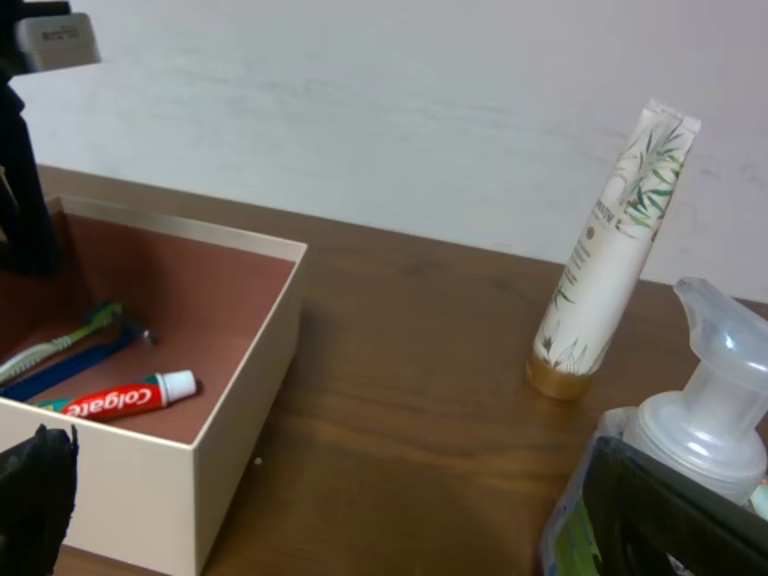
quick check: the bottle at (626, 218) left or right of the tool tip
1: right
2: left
1
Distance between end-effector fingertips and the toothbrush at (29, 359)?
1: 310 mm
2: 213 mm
1
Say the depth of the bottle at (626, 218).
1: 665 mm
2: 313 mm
2
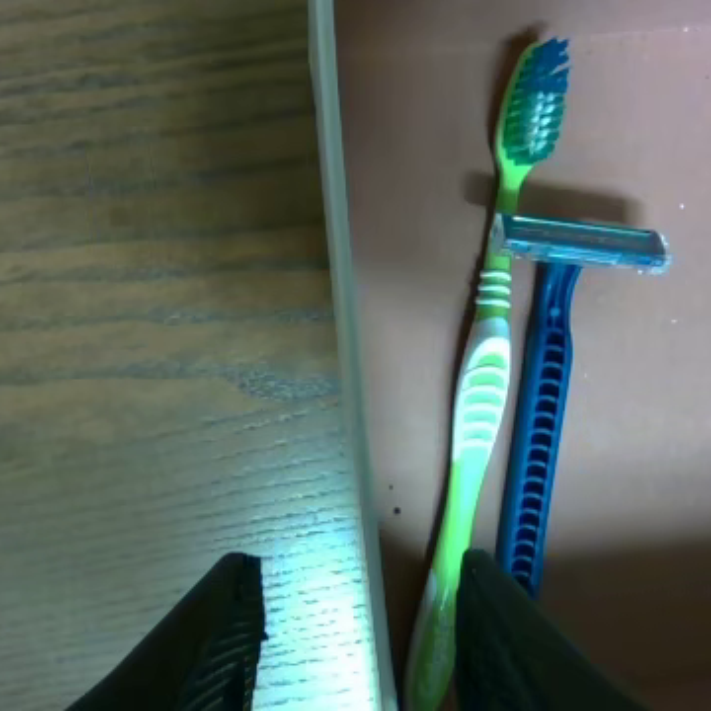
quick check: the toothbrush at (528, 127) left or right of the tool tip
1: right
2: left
1
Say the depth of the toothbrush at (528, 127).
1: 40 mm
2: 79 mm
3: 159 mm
3
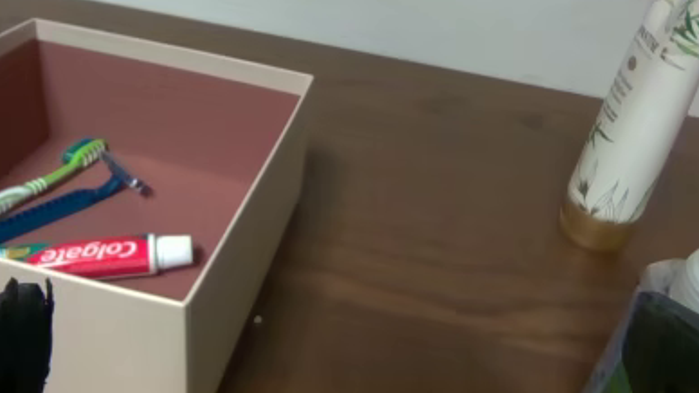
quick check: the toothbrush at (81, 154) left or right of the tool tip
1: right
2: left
2
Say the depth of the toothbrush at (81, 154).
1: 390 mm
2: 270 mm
1
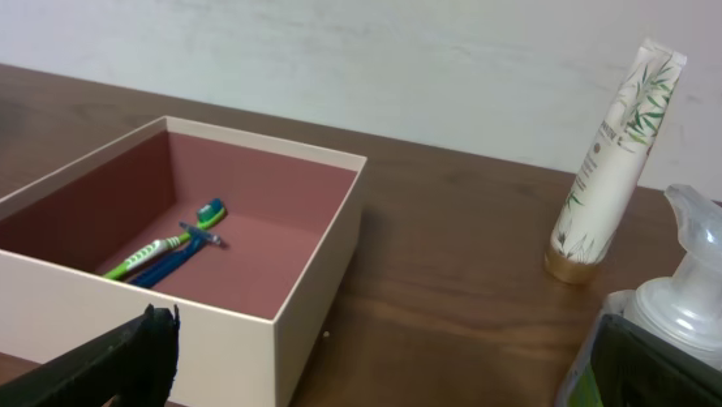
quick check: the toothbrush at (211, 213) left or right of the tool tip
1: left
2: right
1
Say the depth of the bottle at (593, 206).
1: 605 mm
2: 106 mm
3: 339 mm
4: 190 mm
3
